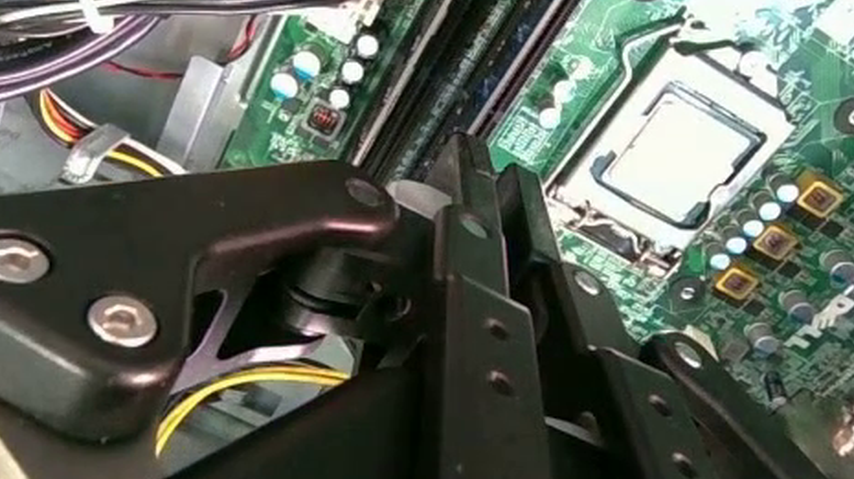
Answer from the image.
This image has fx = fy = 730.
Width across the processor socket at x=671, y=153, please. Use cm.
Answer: Roughly 5.8 cm.
